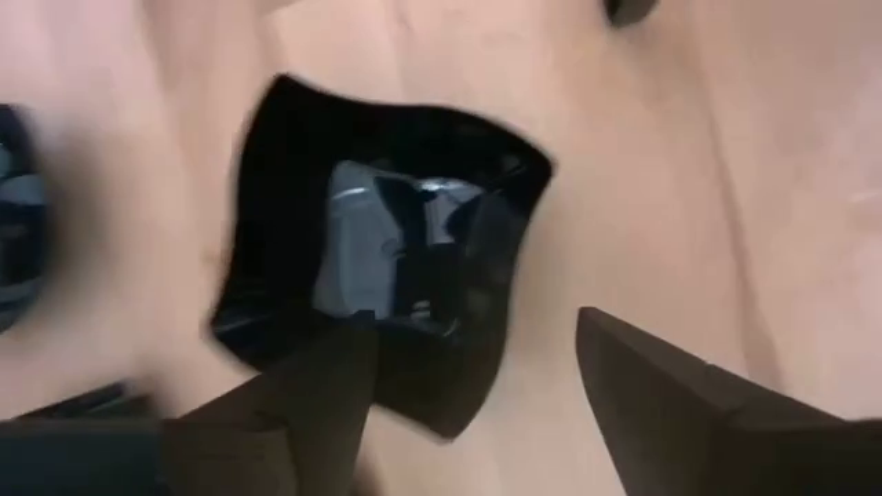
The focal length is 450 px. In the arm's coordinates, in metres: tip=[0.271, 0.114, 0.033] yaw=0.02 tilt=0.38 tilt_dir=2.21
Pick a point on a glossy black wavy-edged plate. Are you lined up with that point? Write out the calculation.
Glossy black wavy-edged plate: pixel (379, 269)
Going straight down, the gripper lands at: (482, 324)
Error right in the picture ≈ -0.026 m
Error up in the picture ≈ 0.014 m
Picture right, in the arm's axes = (cos(yaw), sin(yaw)) = (cos(0.02), sin(0.02)) = (1.000, 0.020)
Picture up, in the arm's axes = (-sin(yaw), cos(yaw)) = (-0.020, 1.000)
Move = error right × picture right + error up × picture up = -0.026 × (1.000, 0.020) + 0.014 × (-0.020, 1.000) = (-0.026, 0.013) m
Goal = tip + move = (0.271, 0.114) + (-0.026, 0.013) = (0.245, 0.127) m
Length of the move = √((-0.026)² + 0.013²) = 0.029 m
Lined up (within 0.02 m)? 0.029 ≥ 0.02, so no
